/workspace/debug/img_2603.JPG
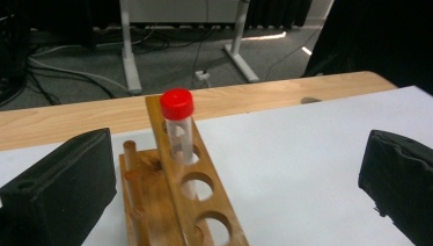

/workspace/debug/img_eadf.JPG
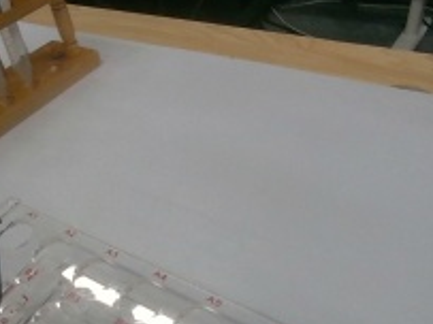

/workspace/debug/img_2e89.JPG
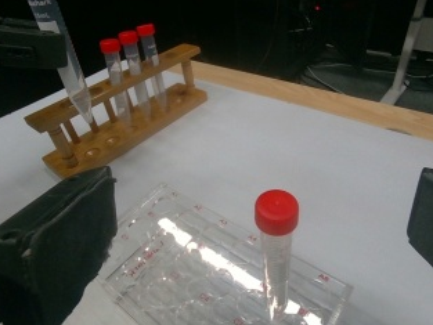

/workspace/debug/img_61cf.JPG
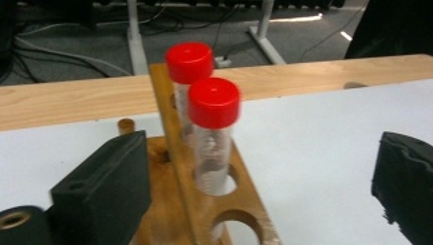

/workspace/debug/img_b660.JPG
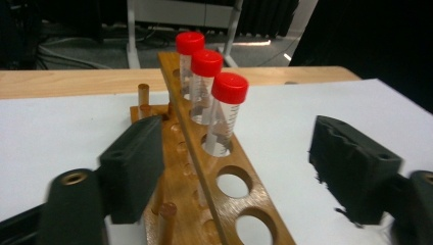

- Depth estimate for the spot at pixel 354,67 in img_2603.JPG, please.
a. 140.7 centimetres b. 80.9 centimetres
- a
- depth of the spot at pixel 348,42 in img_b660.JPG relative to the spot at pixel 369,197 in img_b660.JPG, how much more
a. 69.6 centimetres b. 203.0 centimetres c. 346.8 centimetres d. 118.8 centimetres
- d
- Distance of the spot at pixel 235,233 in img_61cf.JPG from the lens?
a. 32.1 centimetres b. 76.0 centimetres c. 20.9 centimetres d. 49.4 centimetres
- c
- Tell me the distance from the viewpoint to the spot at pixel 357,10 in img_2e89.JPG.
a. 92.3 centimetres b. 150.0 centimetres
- b
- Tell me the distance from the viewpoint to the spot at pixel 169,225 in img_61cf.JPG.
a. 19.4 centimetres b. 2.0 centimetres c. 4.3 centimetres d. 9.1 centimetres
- a
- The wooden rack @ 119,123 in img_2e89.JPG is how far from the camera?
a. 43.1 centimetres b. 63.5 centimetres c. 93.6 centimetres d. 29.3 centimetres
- a
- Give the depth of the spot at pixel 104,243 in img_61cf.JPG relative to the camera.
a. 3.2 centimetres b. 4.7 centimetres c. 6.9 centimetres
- c
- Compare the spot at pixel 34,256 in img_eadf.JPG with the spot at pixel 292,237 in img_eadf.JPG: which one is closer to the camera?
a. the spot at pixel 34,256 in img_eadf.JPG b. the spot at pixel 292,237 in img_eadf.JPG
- a
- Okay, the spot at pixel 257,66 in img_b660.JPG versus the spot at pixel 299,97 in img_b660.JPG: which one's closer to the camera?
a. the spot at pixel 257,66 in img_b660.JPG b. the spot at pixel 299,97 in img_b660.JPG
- b
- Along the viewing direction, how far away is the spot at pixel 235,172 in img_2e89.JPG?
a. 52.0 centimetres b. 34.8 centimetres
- b
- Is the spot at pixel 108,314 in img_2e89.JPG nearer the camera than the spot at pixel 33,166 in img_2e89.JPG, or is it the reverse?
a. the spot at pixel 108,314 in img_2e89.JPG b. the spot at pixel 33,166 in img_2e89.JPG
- a
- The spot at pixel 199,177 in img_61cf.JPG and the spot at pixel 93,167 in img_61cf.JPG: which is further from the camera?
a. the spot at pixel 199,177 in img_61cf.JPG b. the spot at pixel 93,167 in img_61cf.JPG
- a
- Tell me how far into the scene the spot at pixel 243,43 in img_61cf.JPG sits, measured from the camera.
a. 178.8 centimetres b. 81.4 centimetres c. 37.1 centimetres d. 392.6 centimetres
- a
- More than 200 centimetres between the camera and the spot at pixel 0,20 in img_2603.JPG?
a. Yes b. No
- b
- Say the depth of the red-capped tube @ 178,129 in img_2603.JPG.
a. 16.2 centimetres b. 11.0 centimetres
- a
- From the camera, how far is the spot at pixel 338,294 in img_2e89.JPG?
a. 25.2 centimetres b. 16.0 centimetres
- b
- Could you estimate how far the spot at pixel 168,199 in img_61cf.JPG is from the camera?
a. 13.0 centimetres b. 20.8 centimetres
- b
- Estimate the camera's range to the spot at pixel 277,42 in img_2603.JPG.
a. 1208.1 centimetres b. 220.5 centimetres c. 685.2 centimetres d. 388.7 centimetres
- b
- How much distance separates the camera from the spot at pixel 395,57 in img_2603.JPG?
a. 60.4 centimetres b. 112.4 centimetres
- b
